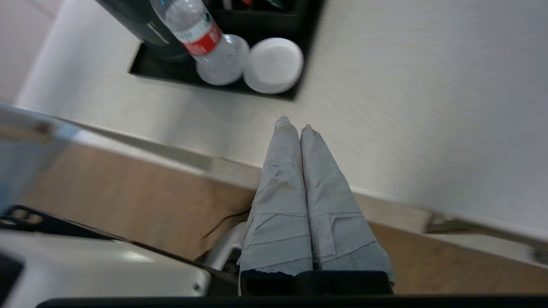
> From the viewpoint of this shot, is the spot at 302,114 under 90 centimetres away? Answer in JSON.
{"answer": true}
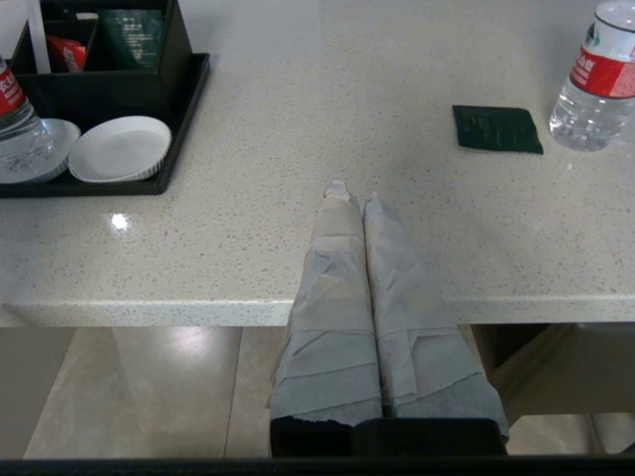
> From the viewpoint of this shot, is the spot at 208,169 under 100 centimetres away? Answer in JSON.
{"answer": true}
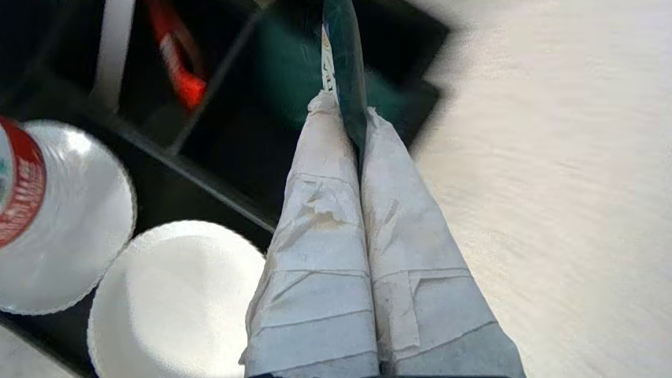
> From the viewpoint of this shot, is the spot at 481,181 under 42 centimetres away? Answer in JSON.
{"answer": true}
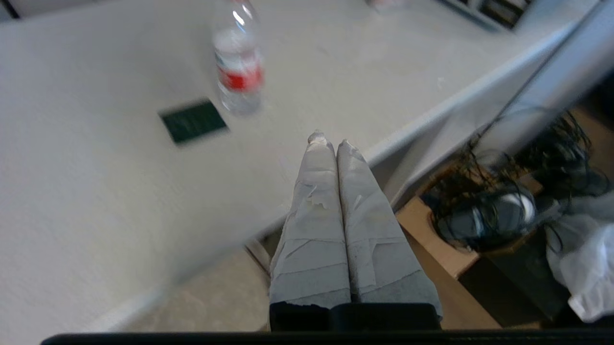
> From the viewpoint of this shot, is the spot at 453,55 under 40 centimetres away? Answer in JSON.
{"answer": false}
